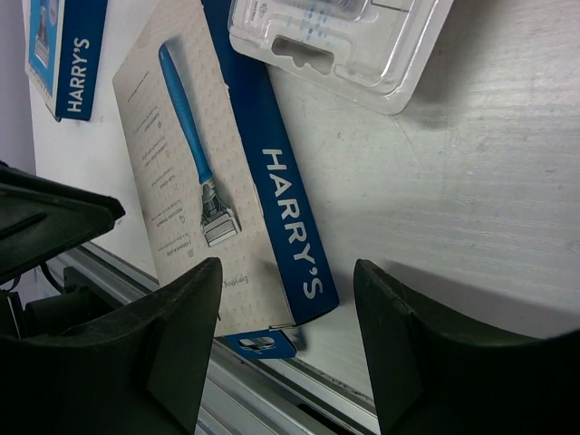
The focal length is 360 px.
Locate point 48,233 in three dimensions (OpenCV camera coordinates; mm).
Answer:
(-140, 10, 206)

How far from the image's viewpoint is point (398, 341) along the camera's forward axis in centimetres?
8.9

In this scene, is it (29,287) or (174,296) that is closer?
(174,296)

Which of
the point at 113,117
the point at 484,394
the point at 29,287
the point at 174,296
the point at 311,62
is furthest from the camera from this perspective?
the point at 29,287

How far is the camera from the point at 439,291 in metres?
0.140

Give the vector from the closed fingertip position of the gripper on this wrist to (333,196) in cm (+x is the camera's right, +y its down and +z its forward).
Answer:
(2.4, -2.8, 2.1)

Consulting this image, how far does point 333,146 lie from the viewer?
0.548 ft

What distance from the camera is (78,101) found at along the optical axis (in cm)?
35.8

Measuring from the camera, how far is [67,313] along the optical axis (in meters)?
0.380

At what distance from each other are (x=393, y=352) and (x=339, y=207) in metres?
0.086

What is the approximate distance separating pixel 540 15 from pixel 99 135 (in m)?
0.375

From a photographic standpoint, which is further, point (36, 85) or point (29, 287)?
point (29, 287)

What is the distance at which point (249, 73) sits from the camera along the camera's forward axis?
178 mm

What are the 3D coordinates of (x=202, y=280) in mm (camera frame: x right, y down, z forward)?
(-29, 21, 119)

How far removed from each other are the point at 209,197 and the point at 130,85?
111mm

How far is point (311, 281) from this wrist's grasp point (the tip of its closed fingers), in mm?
23

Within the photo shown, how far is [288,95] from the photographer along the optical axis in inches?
7.22

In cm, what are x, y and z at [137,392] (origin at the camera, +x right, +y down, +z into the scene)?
(-3.0, 3.5, 7.0)

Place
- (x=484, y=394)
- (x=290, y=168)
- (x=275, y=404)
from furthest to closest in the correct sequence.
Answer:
(x=275, y=404) > (x=290, y=168) > (x=484, y=394)

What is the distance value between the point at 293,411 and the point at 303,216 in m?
0.122

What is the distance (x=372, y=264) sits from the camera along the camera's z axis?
0.440 feet

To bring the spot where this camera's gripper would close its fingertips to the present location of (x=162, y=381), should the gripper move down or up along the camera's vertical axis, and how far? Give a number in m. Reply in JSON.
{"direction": "down", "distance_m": 0.020}

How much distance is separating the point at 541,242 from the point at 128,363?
4.87 inches

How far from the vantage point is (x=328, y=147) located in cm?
16.9

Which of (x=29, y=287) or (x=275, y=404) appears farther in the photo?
(x=29, y=287)

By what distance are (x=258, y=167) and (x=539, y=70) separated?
0.110 m

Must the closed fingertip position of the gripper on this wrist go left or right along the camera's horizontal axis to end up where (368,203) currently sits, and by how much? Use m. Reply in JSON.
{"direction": "right", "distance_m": 0.038}
